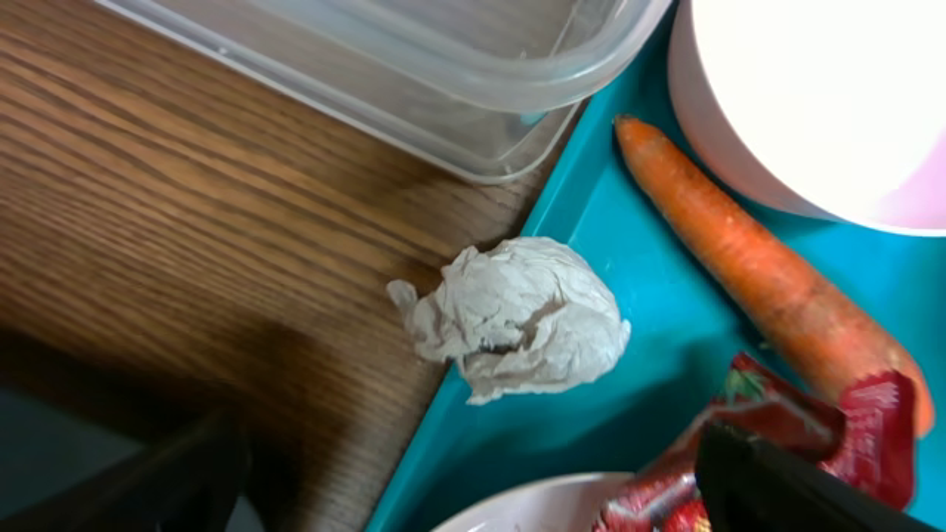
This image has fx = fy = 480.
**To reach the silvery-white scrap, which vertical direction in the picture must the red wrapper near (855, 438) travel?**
Up.

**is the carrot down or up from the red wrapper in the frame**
Up.

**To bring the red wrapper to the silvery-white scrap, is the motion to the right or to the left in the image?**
Left.

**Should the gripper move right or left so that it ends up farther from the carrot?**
Left.

